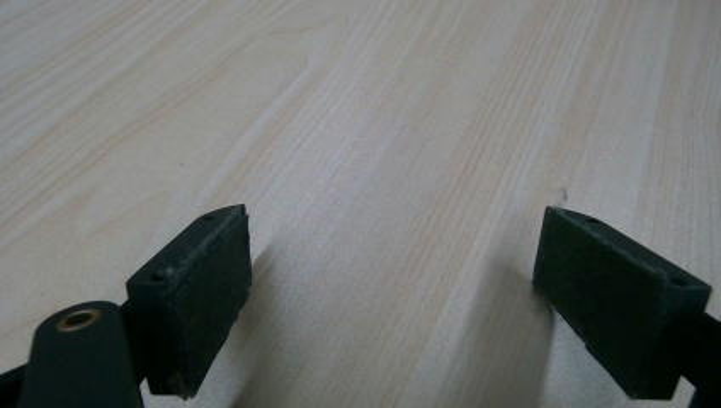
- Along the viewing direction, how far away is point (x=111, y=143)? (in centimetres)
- 12.5 centimetres
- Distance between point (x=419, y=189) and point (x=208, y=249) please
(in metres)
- 0.068 metres
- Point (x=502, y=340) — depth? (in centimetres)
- 9.5 centimetres
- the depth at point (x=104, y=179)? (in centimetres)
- 11.8 centimetres
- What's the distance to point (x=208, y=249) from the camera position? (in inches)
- 2.7 inches
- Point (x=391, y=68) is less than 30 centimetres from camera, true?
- yes
